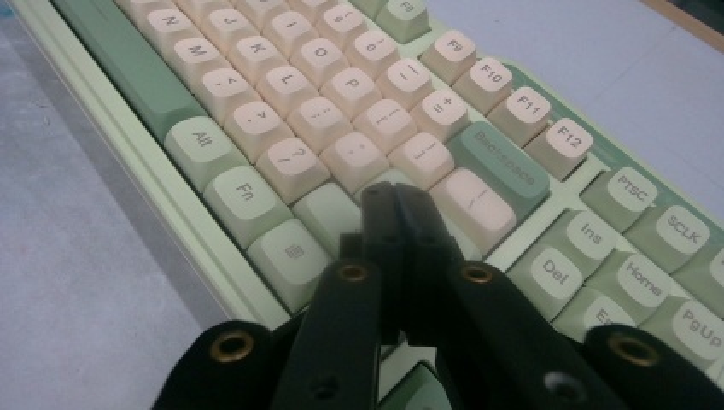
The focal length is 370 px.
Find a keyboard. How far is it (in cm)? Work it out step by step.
Position in the image: (267, 105)
Edges: (100, 131), (706, 211)
Apparent size = sqrt((706 - 100)**2 + (211 - 131)**2) = 611 px
Physical size ~ 21.8 cm
Depth = focal length * physical size / apparent size = 370 * 21.8 / 611 = 13.2 cm
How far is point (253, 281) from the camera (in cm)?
10.2
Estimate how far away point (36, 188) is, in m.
0.12
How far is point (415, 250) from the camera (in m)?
0.08
